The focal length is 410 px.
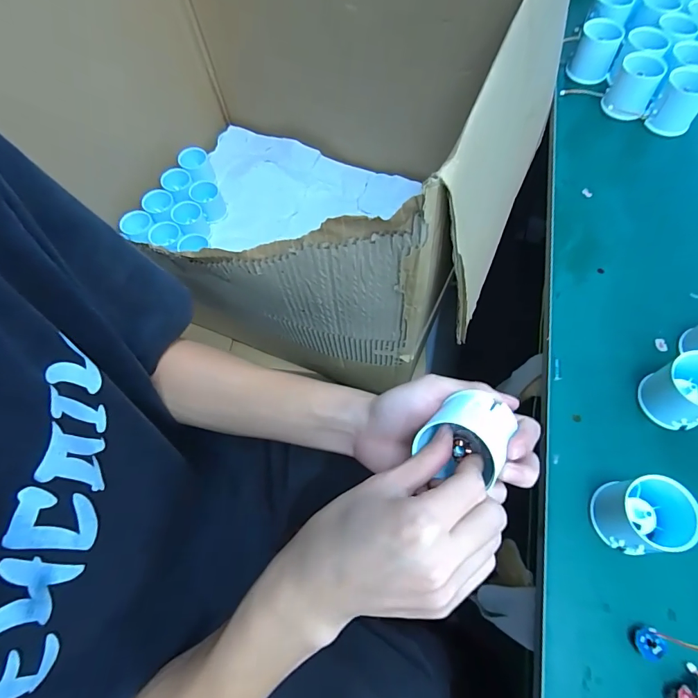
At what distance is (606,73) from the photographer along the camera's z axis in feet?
1.834

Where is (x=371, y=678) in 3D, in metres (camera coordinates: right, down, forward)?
(0.027, 0.378, 0.447)

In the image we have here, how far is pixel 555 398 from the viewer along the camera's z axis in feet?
1.211

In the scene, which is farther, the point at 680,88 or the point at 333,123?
the point at 333,123

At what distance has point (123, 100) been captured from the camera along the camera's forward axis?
83.0cm

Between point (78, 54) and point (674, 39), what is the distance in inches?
36.57

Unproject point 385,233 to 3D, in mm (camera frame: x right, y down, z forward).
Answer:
(29, -90, 324)

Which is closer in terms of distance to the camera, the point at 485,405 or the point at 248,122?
the point at 485,405

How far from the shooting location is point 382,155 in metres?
0.839

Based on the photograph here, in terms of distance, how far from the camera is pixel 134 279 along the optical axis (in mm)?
313

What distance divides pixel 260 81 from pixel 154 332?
648mm

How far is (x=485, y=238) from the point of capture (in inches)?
16.69

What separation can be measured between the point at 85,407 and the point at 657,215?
0.574m

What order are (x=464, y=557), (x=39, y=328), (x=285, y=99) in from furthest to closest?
(x=285, y=99)
(x=39, y=328)
(x=464, y=557)

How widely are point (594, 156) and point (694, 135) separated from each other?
13.5 cm

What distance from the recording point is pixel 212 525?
37.9cm

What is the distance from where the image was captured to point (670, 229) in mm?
438

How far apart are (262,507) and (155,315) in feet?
0.854

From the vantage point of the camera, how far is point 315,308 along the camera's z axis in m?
0.451

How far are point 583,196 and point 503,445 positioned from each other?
37.3cm

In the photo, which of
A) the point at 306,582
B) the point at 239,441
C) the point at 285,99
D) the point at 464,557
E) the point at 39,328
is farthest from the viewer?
the point at 285,99

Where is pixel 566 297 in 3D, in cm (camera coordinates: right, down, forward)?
(22.8, -5.2, 41.5)

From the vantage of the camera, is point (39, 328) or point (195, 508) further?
point (195, 508)
